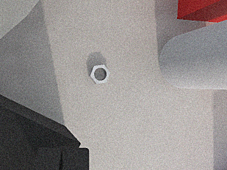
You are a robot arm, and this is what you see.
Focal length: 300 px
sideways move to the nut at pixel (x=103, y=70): 0.015 meters right
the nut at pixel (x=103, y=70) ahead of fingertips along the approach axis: 0.073 meters
